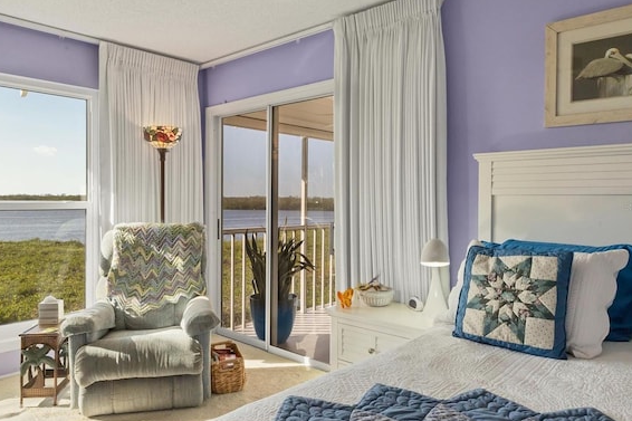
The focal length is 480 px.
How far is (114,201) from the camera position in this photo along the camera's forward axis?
12.3 feet

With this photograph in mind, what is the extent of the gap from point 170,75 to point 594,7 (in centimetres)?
318

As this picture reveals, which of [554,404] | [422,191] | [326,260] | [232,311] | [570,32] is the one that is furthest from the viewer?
[232,311]

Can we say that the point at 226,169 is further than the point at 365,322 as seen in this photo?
Yes

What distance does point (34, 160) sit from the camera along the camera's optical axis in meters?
3.49

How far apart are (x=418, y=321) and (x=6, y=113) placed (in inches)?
124

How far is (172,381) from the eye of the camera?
9.01ft

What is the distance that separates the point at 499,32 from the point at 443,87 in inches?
15.6

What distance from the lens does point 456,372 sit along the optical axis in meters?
1.62

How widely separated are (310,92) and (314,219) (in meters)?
0.94

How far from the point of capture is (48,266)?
11.7 feet

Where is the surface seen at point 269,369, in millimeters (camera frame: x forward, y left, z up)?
(3490, 339, -1159)

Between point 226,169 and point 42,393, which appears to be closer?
point 42,393

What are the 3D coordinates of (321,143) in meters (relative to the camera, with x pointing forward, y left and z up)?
(3.56, -0.04, 0.50)

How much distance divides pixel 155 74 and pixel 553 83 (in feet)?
10.1

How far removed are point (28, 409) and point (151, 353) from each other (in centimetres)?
86

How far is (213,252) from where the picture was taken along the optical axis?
4.38 m

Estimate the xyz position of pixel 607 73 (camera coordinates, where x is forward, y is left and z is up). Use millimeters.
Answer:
(2251, -1366, 643)

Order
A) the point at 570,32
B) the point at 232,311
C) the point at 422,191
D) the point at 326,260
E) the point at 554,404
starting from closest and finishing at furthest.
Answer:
the point at 554,404 → the point at 570,32 → the point at 422,191 → the point at 326,260 → the point at 232,311

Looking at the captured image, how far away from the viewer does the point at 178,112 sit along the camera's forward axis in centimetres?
419

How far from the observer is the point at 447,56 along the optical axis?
279 cm

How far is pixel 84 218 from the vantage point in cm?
373

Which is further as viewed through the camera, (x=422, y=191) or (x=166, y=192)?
(x=166, y=192)
